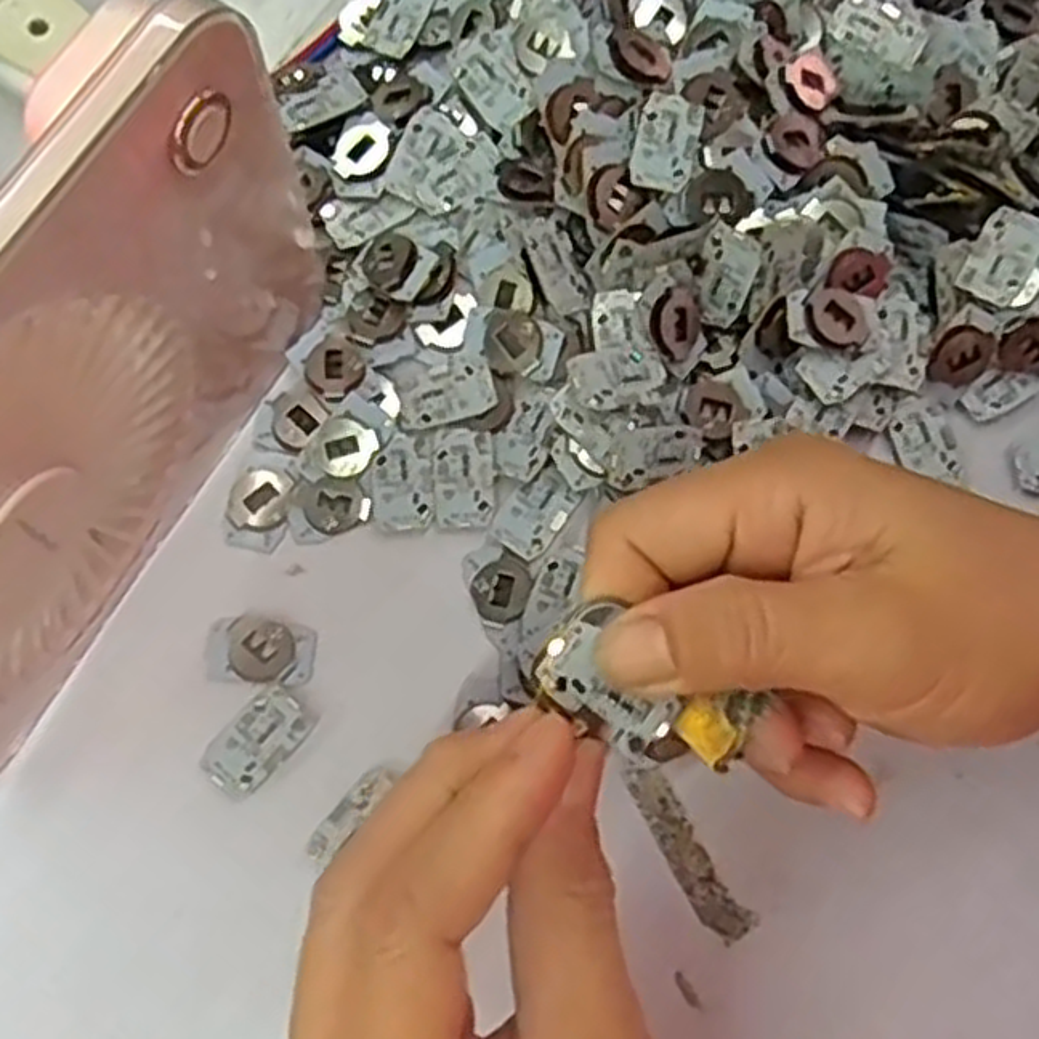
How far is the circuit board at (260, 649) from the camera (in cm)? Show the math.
Opposite edges: (206, 643), (315, 654)
Real size ~ 3.2 cm
Size in the image = sqrt((315 - 206)**2 + (654 - 643)**2) = 110 px
Focal length ~ 1050 px
Depth = focal length * real size / size in the image = 1050 * 3.2 / 110 = 30.5 cm
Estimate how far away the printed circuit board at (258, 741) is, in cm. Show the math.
Opposite edges: (299, 698), (217, 786)
Real size ~ 3.3 cm
Size in the image = sqrt((299 - 217)**2 + (786 - 698)**2) = 120 px
Depth = focal length * real size / size in the image = 1050 * 3.3 / 120 = 28.9 cm
